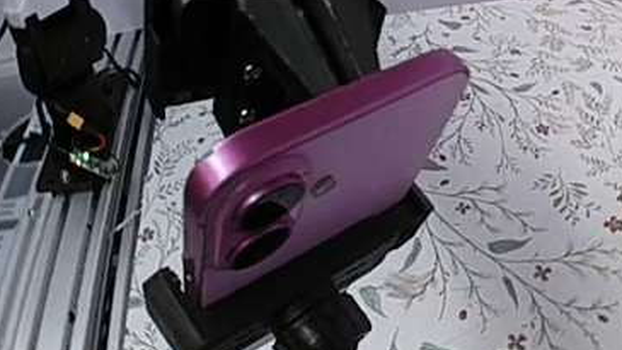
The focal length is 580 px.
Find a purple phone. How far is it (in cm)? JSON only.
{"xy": [329, 163], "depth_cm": 11.7}
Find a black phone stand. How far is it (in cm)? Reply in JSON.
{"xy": [212, 337], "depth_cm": 13.1}
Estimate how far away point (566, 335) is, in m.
0.339
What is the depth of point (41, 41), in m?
0.475
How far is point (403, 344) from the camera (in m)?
0.354
